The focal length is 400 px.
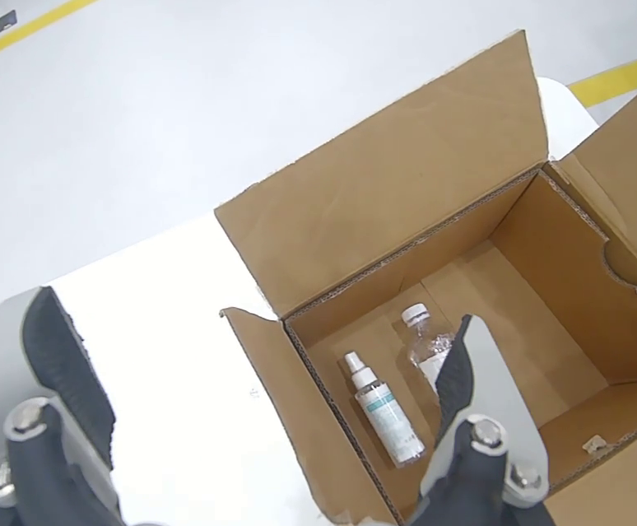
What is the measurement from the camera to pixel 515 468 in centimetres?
8.5

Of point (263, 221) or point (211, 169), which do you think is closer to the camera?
point (263, 221)

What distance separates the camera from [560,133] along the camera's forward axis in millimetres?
607

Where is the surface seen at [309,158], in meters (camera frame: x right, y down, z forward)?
(-0.008, -0.084, 0.328)

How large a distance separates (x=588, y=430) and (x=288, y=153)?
1.192m

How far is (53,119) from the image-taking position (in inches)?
59.81

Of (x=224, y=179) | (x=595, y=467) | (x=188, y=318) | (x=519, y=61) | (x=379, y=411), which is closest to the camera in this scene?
(x=595, y=467)

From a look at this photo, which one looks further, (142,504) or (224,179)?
(224,179)

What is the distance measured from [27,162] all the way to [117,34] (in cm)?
69.1

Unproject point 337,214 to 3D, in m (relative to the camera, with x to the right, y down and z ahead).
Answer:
(0.016, -0.042, 0.354)

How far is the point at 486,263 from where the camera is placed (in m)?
0.540

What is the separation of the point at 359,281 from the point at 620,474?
0.254 m

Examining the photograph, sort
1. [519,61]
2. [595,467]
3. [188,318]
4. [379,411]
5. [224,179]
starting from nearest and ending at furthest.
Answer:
[595,467] < [519,61] < [379,411] < [188,318] < [224,179]

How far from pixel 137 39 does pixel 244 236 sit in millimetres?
1761

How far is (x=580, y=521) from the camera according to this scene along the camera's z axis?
0.285m

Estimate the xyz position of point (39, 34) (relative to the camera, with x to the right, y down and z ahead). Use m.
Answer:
(-1.295, -1.077, 1.717)

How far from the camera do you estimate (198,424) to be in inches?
19.18

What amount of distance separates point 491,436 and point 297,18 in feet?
6.007

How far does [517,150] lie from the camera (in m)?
0.393

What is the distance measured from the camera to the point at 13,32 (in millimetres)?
1742

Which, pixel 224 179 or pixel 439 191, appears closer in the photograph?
pixel 439 191

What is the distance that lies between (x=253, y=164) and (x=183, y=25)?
793 millimetres

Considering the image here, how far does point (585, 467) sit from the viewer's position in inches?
12.32
